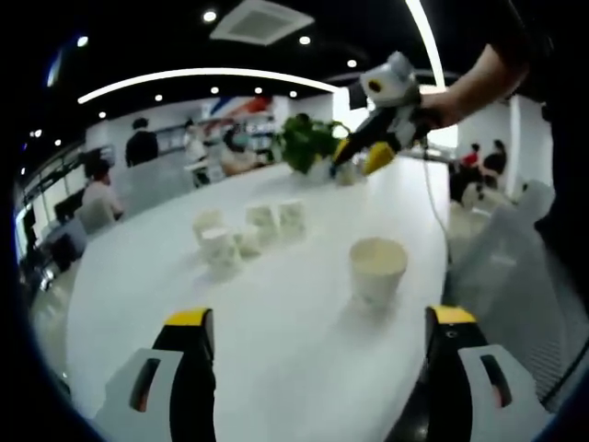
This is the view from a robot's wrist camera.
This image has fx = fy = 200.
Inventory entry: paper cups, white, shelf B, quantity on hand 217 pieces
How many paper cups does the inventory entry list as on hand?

217 pieces

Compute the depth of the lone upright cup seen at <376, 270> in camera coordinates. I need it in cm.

20.3 centimetres

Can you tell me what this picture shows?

A wide-angle view over a white table with several pale cups and a green plant on it, with a person's arm holding a handheld device and other people in the room behind.

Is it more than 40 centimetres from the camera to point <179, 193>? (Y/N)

Y

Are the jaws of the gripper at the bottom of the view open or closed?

Wide open

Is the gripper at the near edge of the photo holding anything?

No, there is nothing between its jaws.

